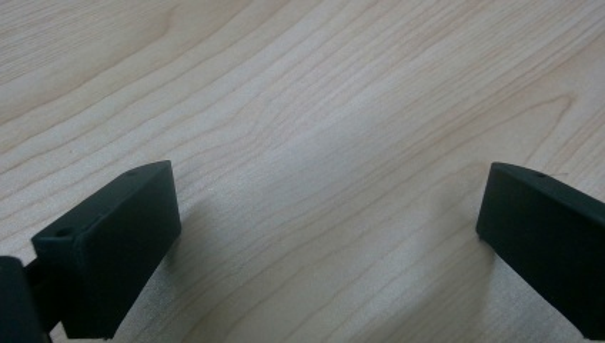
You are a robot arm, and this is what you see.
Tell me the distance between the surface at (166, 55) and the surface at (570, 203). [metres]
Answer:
0.158
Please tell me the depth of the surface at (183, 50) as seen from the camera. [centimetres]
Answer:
14.7
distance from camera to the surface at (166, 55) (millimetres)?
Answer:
145
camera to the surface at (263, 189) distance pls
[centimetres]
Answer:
11.9
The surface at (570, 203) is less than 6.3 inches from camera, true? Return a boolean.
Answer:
True
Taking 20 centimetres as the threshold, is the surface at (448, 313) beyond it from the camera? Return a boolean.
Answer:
False
